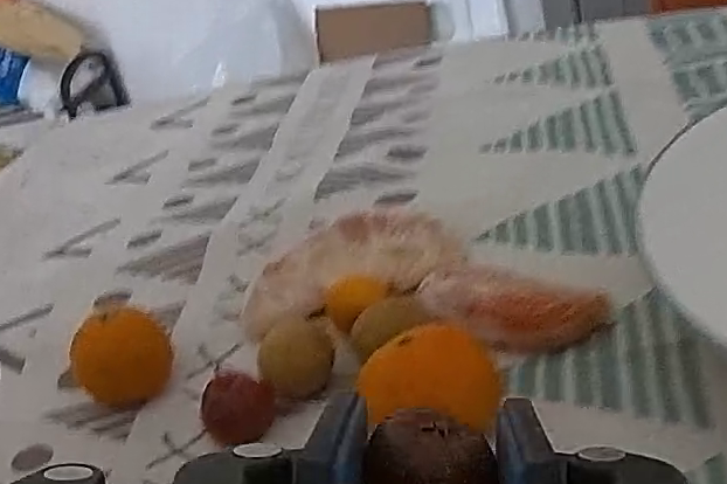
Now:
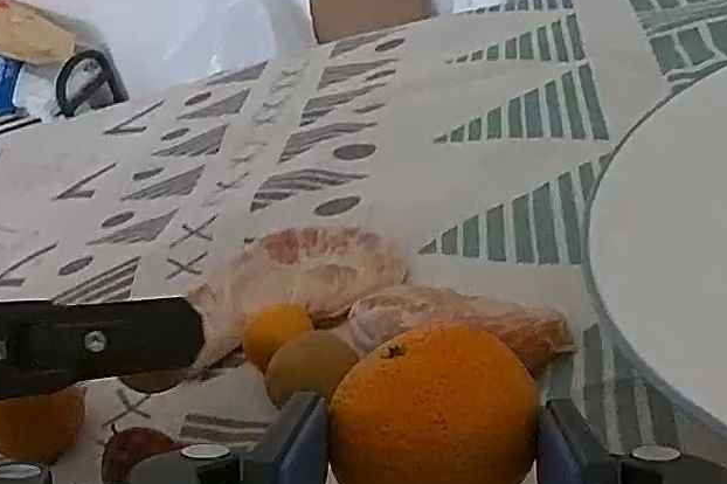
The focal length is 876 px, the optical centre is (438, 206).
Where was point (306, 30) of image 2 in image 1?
[311, 46]
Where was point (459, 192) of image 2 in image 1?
[507, 192]
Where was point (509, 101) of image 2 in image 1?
[546, 118]
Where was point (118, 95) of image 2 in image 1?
[120, 97]
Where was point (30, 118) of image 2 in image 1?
[33, 113]
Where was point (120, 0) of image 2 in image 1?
[129, 3]
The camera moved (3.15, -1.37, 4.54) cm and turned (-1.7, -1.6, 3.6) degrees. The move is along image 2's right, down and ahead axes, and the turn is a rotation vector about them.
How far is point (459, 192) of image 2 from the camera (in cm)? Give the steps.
Same point in image 1: (507, 192)
Lens distortion: small
With the camera's turn undone = (507, 192) rotated by (1.7, 1.6, -3.6) degrees = (530, 161)
Disparity in x = 530 - 459 = 71 px
Pixels from centre = 530 - 438 = 92 px
Depth = (focal length * move right - pixels from centre * move ahead) / disparity = (876 * 3.15 - 92 * 4.54) / 71 = (2759.4 - 417.68) / 71 = 2341.72 / 71 = 33.0 cm
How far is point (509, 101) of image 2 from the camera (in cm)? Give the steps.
Same point in image 1: (546, 118)
Lens distortion: small
With the camera's turn undone = (546, 118) rotated by (1.7, 1.6, -3.6) degrees = (565, 84)
Disparity in x = 565 - 509 = 56 px
Pixels from centre = 565 - 438 = 127 px
Depth = (focal length * move right - pixels from centre * move ahead) / disparity = (876 * 3.15 - 127 * 4.54) / 56 = (2759.4 - 576.58) / 56 = 2182.82 / 56 = 39.0 cm
